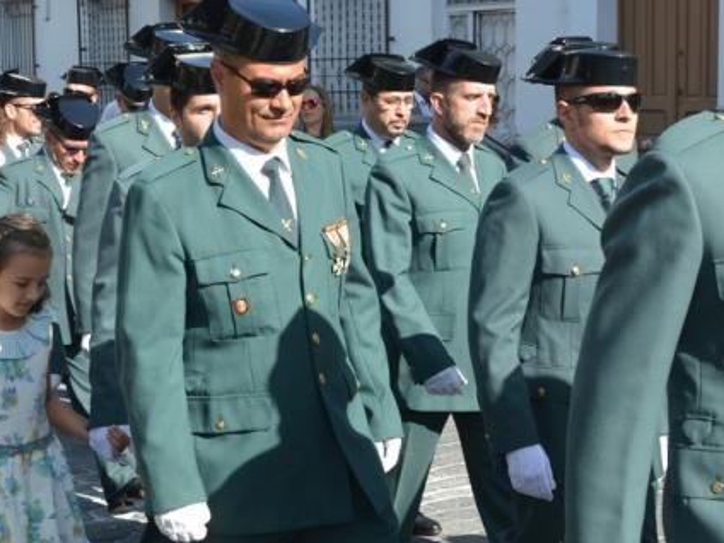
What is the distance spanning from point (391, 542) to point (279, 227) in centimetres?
85

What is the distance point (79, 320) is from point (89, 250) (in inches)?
20.4

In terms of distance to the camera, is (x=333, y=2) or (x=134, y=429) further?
(x=333, y=2)

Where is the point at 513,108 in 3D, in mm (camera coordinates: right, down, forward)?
(1282, -1387, 13991)

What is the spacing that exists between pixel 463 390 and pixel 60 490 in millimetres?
1351

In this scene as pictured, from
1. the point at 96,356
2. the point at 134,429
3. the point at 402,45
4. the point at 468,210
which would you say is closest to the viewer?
the point at 134,429

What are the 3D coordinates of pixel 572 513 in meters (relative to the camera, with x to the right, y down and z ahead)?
(0.40, 0.46, 3.09)

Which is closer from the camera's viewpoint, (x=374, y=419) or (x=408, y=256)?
(x=374, y=419)

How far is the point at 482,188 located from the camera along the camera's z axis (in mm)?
5886

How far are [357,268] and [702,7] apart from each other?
8618 millimetres

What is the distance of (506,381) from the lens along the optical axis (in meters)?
4.61

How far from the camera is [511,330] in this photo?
4.71 m

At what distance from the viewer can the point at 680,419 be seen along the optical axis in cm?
315

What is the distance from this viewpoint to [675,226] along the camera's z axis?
302cm

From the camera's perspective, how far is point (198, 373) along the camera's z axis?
403 cm

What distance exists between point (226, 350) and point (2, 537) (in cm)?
120

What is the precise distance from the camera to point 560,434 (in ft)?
15.9

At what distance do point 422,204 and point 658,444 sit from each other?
6.02 feet

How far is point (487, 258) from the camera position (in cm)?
481

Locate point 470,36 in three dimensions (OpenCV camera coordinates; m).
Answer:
(0.96, -2.09, 14.63)

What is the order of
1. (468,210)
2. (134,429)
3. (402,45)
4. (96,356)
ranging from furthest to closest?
(402,45)
(468,210)
(96,356)
(134,429)

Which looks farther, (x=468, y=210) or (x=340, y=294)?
(x=468, y=210)

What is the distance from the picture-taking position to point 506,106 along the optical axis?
1406 centimetres
